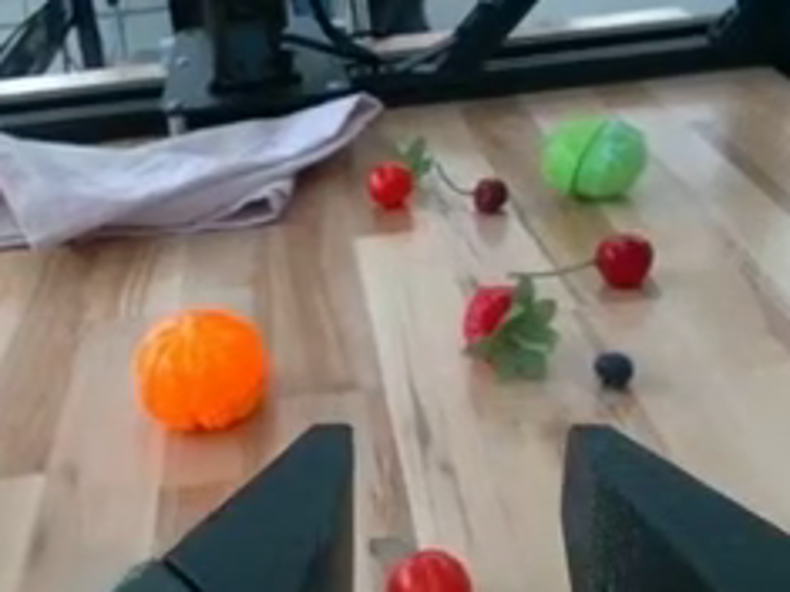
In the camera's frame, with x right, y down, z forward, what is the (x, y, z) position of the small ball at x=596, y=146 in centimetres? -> 11.5, -7.7, 57.4
